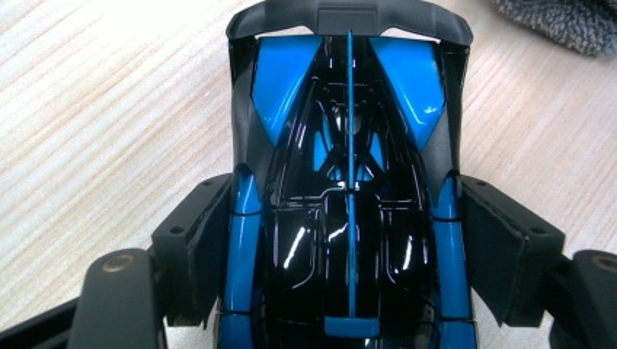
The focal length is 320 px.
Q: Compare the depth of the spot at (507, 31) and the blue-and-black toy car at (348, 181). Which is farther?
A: The spot at (507, 31).
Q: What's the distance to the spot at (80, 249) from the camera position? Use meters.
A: 0.105 m.
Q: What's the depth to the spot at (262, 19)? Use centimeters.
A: 8.0 cm.
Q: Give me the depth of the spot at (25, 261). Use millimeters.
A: 104 mm.
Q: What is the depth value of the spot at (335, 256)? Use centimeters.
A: 7.0 cm.
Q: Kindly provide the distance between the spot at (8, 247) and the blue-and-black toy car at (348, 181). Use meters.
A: 0.117 m.
